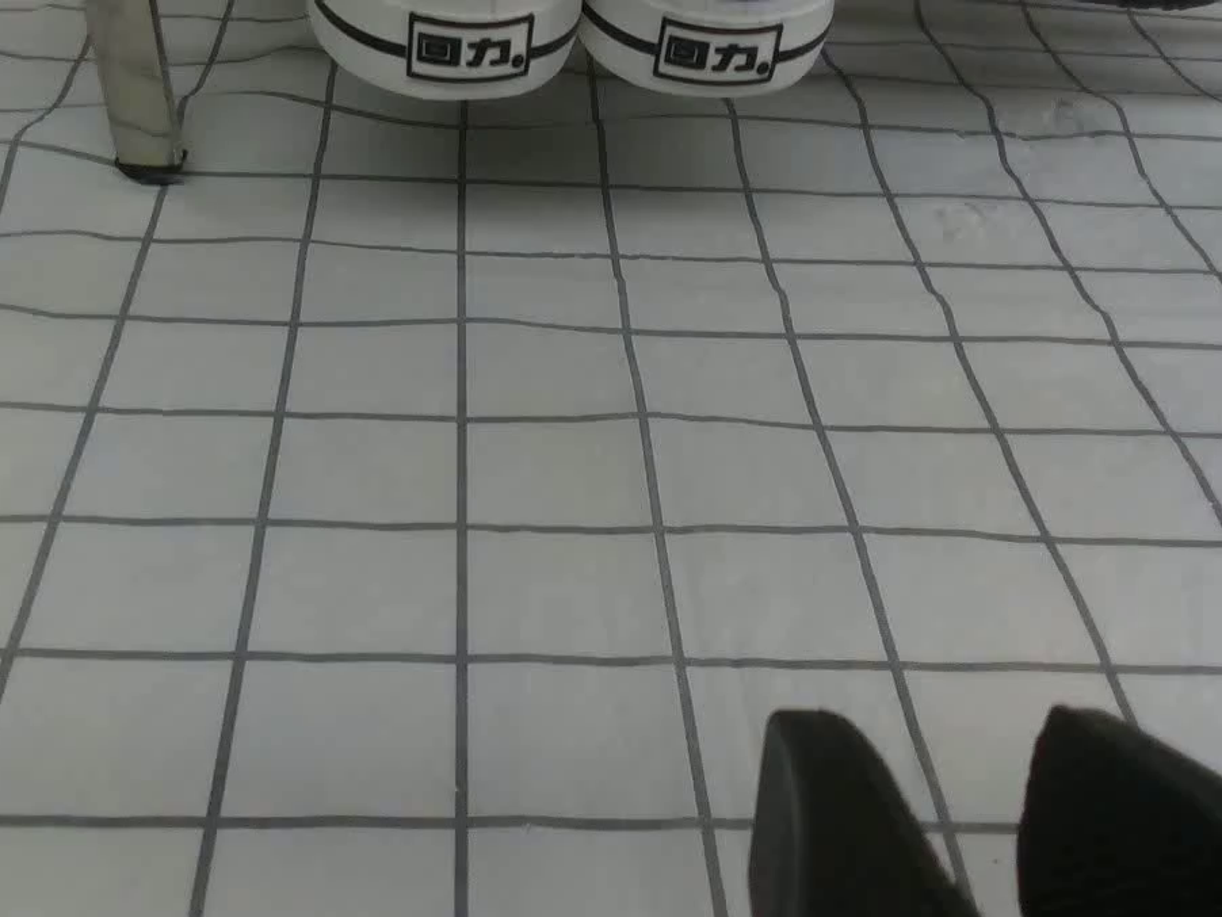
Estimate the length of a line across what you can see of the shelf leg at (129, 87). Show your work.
Actual span ~ 2.0 cm
Edge pixels: (102, 93), (167, 80)
Apparent span = sqrt((167 - 102)**2 + (93 - 80)**2) = 66 px
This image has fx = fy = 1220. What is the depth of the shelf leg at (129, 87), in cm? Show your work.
Depth = focal length * actual span / apparent span = 1220 * 2.0 / 66 = 37.0 cm
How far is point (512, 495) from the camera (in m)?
0.300
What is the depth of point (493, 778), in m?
0.243
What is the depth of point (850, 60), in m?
0.475
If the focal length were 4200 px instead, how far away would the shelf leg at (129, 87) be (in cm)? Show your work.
Depth = focal length * actual span / apparent span = 4200 * 2.0 / 66 = 127.3 cm
